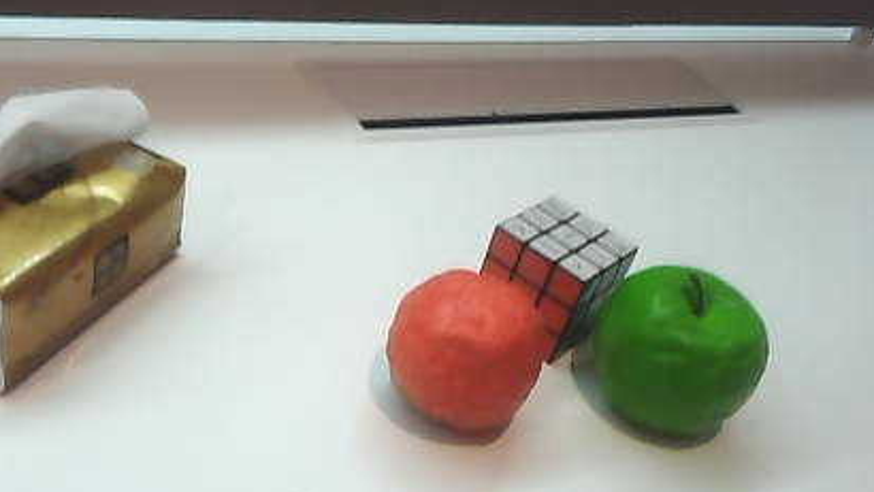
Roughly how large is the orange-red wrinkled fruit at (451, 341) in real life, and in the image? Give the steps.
Actual span: about 6.9 cm
Endpoints: (397, 314), (534, 383)
Span in the image = sqrt((534 - 397)^2 + (383 - 314)^2) = 153 px
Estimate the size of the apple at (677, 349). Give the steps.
Actual span: about 8.4 cm
Endpoints: (639, 426), (715, 275)
Span in the image = sqrt((715 - 639)^2 + (426 - 275)^2) = 169 px
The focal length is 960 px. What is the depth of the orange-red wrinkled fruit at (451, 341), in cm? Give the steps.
Depth = focal length * actual span / span in the image = 960 * 6.9 / 153 = 43.3 cm
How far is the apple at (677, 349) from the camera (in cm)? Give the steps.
Depth = focal length * actual span / span in the image = 960 * 8.4 / 169 = 47.7 cm
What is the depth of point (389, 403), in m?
0.46
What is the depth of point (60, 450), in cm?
40.1
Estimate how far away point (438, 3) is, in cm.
79.5
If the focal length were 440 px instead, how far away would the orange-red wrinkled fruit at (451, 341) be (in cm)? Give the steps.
Depth = focal length * actual span / span in the image = 440 * 6.9 / 153 = 19.8 cm
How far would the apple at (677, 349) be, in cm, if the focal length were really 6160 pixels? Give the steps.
Depth = focal length * actual span / span in the image = 6160 * 8.4 / 169 = 306.2 cm
